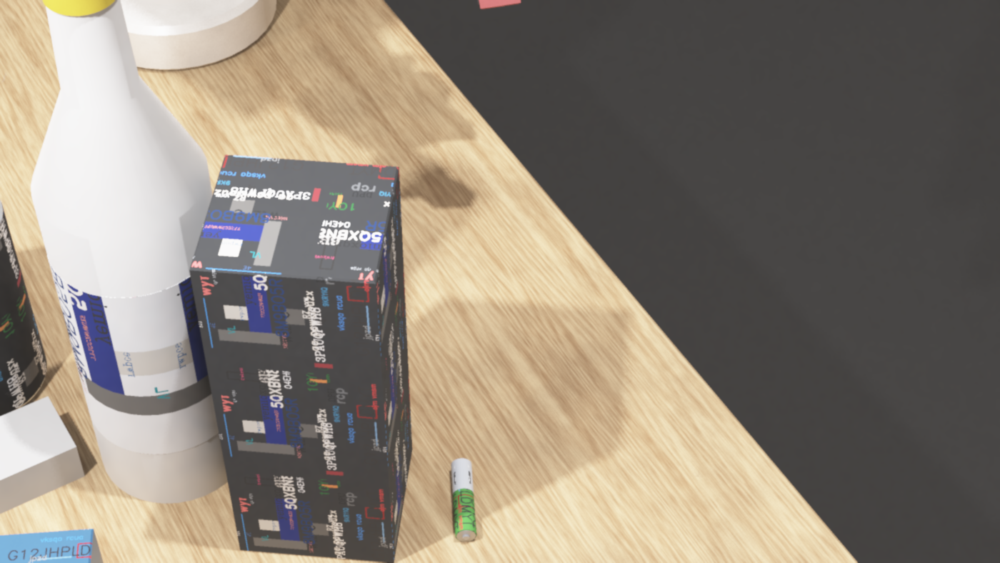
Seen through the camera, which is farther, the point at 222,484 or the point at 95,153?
the point at 222,484

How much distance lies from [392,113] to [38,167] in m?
0.36

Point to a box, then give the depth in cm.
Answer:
[308, 353], 69.7 cm

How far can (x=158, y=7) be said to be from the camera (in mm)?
1051

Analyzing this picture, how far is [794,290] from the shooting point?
1986 millimetres

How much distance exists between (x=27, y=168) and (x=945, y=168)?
4.695 feet

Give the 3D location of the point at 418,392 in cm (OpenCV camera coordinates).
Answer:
(-4.3, 5.9, 87.9)

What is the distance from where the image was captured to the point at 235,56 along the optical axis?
1.07m

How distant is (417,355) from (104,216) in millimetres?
249

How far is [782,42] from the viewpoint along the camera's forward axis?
7.600 ft

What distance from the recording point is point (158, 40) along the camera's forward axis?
1.04 m

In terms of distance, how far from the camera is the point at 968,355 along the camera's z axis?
191.7 cm

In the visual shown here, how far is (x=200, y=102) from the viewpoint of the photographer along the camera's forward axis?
1.04m

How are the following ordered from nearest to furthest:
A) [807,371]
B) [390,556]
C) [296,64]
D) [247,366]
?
1. [247,366]
2. [390,556]
3. [296,64]
4. [807,371]

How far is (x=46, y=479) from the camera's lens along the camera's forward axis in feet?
2.71

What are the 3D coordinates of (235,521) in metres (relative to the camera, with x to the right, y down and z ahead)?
(-0.126, 0.115, 0.791)

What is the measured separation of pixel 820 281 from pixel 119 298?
1392 millimetres

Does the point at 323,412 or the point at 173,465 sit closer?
the point at 323,412
